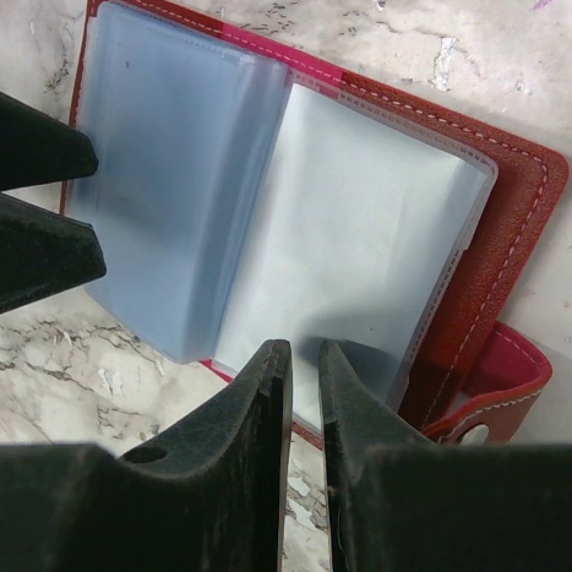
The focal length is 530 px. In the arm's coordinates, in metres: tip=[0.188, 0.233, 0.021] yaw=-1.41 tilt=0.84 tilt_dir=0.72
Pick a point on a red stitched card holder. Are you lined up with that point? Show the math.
Red stitched card holder: at (480, 369)
Going straight down, the gripper lands at: (323, 344)
Offset right in the picture: about 0.048 m
Offset up in the picture: about 0.002 m
Picture right, in the arm's axes = (cos(yaw), sin(yaw)) = (cos(-1.41), sin(-1.41)) = (0.160, -0.987)
Picture up, in the arm's axes = (-sin(yaw), cos(yaw)) = (0.987, 0.160)
Move = offset right * picture right + offset up * picture up = 0.048 * (0.160, -0.987) + 0.002 * (0.987, 0.160) = (0.010, -0.047) m
Target = tip + move = (0.188, 0.233) + (0.010, -0.047) = (0.198, 0.186) m
Length of the move = sqrt(0.010^2 + (-0.047)^2) = 0.048 m
Lined up (within 0.02 m)? 0.048 >= 0.02, so no
